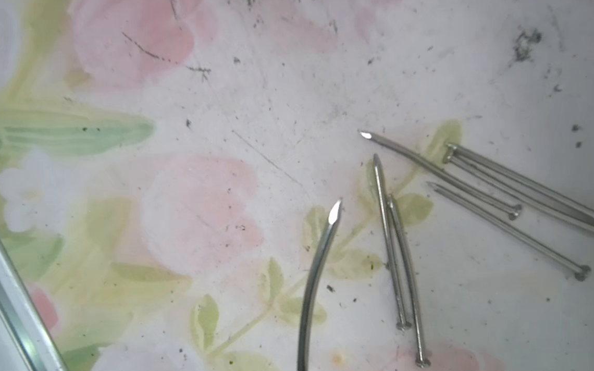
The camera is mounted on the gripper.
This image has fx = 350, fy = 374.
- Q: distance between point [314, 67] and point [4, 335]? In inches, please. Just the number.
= 8.4
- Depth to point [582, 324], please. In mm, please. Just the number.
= 150
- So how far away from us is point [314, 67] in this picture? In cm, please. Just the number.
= 16.2
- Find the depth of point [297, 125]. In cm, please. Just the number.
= 16.4
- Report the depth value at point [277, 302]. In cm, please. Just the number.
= 16.8
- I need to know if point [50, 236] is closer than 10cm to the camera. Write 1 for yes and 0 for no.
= 0
